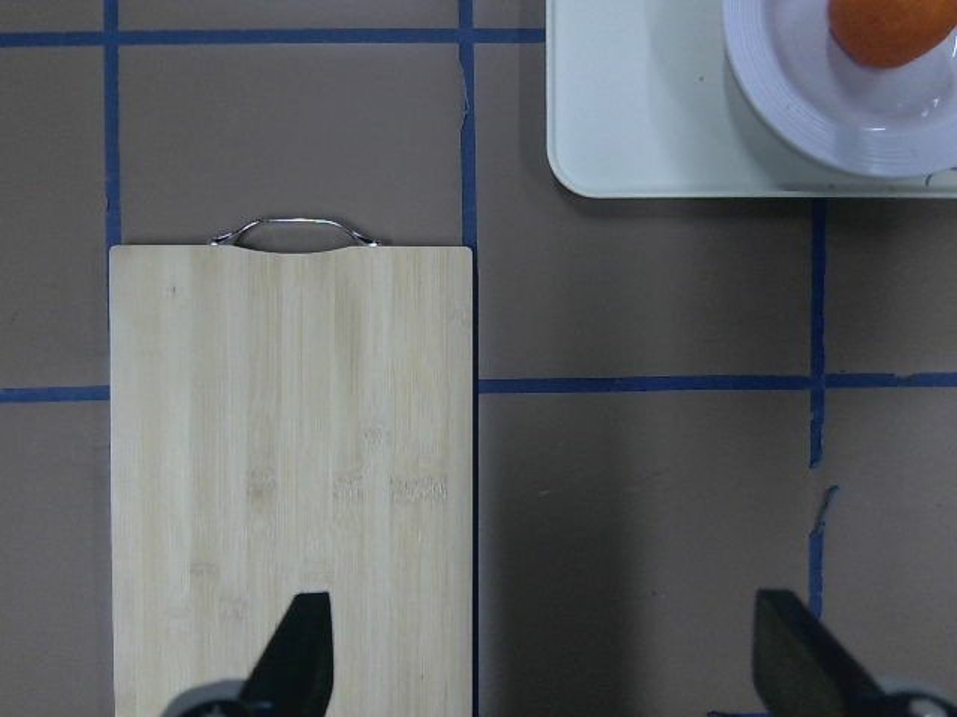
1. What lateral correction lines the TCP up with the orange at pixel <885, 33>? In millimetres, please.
right: 237 millimetres
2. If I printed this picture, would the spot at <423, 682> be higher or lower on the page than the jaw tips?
lower
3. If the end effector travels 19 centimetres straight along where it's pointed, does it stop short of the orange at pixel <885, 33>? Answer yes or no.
yes
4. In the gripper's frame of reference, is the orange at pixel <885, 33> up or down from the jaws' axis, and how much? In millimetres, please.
up: 231 millimetres
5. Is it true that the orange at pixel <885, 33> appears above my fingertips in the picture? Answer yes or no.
yes
